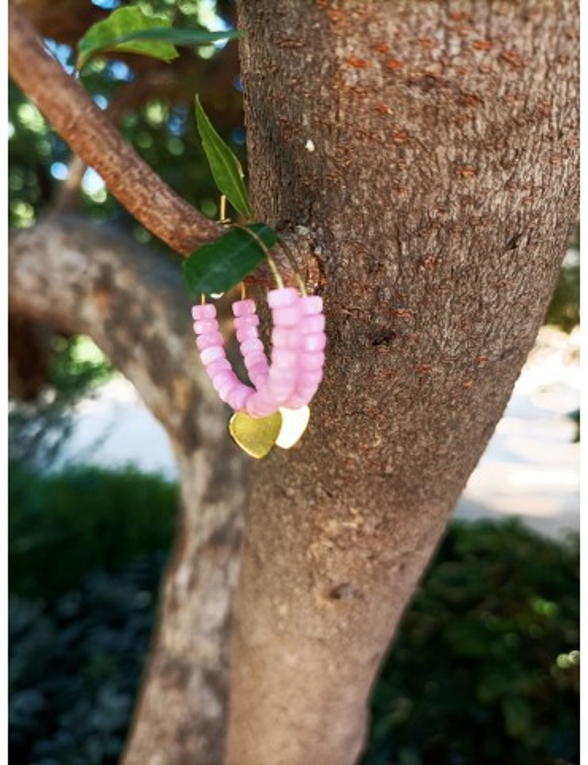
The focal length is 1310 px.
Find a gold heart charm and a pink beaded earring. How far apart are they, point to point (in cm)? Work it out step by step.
Gold heart charm: at (255, 433), depth ~ 30.3 cm
Pink beaded earring: at (267, 377), depth ~ 29.2 cm
Difference in the image plane ~ 1.3 cm
Depth difference = 30.3 - 29.2 = 1.1 cm
Total distance = sqrt(difference in the image plane**2 + depth difference**2) = sqrt(1.3**2 + 1.1**2) = 1.7 cm
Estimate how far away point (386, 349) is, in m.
0.32
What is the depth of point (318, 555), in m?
0.36
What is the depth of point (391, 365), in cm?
32.0
